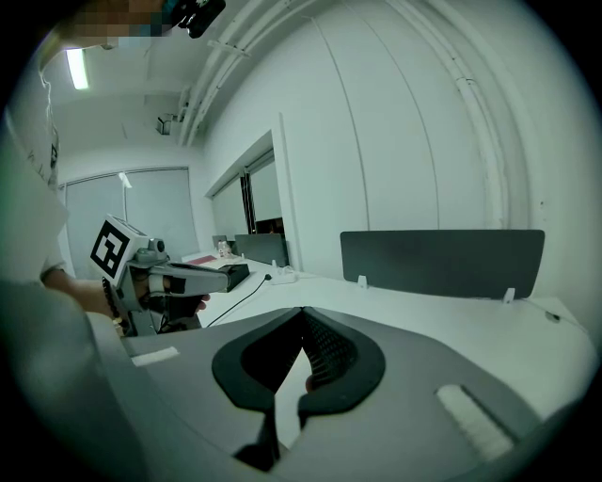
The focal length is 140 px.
Of pixel (257, 213) and pixel (204, 229), which has the smaller depth?
pixel (257, 213)
Of pixel (402, 243) and pixel (320, 185), which has the smaller depth?
pixel (402, 243)
Of pixel (204, 152) and pixel (390, 152), which has the smaller depth?
pixel (390, 152)
depth of pixel (307, 290)
around 65.2 cm
how far apart pixel (257, 213) and pixel (320, 185)
around 98.8 cm
